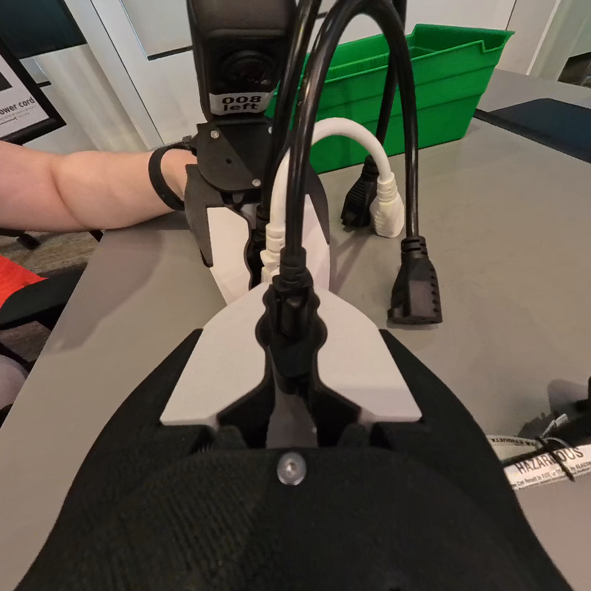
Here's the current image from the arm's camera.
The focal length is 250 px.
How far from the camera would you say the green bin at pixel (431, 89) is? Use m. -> 0.290 metres
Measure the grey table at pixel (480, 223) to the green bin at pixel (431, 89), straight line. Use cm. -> 18.2 centimetres
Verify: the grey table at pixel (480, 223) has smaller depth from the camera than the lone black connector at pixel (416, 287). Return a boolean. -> False
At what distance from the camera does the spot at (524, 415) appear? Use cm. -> 13.7 centimetres
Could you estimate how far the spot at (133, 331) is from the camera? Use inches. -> 8.8 inches
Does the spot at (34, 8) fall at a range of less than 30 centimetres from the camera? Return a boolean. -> False
